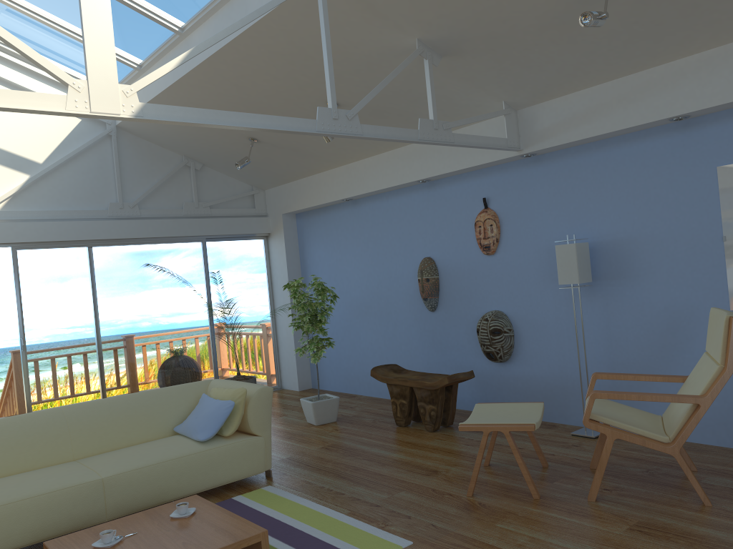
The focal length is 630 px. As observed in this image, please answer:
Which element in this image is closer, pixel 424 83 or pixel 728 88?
pixel 728 88

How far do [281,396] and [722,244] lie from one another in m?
5.09

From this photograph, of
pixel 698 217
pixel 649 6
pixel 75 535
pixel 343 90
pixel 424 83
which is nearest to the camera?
pixel 75 535

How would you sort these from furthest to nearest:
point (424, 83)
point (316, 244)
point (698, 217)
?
point (316, 244) > point (424, 83) > point (698, 217)

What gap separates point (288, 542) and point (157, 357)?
4.30m

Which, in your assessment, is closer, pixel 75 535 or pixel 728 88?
pixel 75 535

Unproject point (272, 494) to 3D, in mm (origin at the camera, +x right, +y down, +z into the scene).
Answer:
(-605, 1414, 4079)

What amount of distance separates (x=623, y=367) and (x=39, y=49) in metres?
6.12

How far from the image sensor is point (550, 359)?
5.21m

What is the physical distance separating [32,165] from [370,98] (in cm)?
418

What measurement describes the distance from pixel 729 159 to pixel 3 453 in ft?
16.2

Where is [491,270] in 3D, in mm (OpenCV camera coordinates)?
(1106, -35, 5622)

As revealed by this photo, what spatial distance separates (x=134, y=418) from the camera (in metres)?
4.49

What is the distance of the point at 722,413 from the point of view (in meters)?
4.21

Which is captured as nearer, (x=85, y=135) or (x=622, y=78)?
(x=622, y=78)

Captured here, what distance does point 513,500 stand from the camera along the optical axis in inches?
143

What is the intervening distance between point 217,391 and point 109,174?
137 inches

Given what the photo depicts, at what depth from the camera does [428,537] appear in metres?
3.24

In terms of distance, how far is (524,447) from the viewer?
4636mm

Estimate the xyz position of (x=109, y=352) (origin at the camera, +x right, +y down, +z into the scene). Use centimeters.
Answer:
(-276, 83, 680)

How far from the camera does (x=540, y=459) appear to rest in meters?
4.16

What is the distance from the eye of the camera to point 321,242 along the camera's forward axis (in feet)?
24.8

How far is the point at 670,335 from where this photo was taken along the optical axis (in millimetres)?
4437
